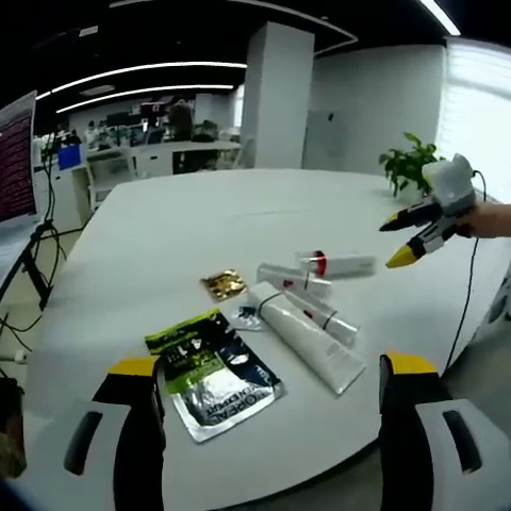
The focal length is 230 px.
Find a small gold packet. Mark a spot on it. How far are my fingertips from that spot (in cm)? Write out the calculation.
Where the fingertips would meet: at (268, 343), depth ≈ 12.4 cm
Small gold packet: at (226, 283), depth ≈ 37.2 cm
Forward = object depth - fingertip depth = 37.2 - 12.4 = 24.8 cm
Right of the fingertips ≈ -7.6 cm
Down from the fingertips ≈ -0.4 cm
Distance = sqrt(forward^2 + right^2 + down^2) = sqrt(24.8^2 + (-7.6)^2 + (-0.4)^2) = 25.9 cm
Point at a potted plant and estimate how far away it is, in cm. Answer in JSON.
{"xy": [411, 164], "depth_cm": 83.6}
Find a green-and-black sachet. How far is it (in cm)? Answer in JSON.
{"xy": [211, 373], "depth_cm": 23.0}
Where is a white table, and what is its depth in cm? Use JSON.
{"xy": [193, 229], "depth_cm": 52.8}
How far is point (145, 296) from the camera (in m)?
0.323
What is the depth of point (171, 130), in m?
3.368
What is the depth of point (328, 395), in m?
0.220
